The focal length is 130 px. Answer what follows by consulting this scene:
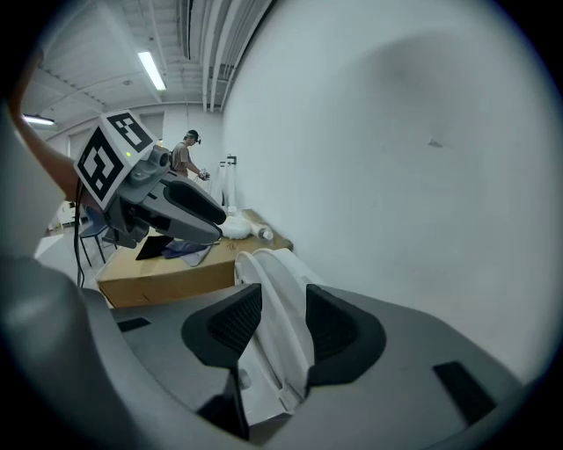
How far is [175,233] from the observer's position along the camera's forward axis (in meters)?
0.126

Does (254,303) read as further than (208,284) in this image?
No

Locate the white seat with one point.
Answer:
(279,294)

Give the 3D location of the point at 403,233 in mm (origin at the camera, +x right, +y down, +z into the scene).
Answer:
(237, 22, 208)

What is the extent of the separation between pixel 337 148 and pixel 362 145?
0.250 ft

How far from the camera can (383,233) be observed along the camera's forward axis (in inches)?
9.60

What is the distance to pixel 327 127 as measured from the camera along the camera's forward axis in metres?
0.333

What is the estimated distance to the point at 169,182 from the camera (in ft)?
0.497

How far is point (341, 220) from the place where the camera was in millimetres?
341

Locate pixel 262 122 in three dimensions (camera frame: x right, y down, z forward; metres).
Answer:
(-0.122, -0.628, 0.720)

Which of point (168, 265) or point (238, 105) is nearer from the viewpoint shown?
point (168, 265)

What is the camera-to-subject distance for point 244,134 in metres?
1.067

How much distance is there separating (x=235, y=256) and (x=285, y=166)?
0.425 metres

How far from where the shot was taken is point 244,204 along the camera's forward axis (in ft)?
4.004

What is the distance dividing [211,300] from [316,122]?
1.633ft

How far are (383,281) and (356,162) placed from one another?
0.286m

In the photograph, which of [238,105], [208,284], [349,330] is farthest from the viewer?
[238,105]

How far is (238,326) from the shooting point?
0.229 ft
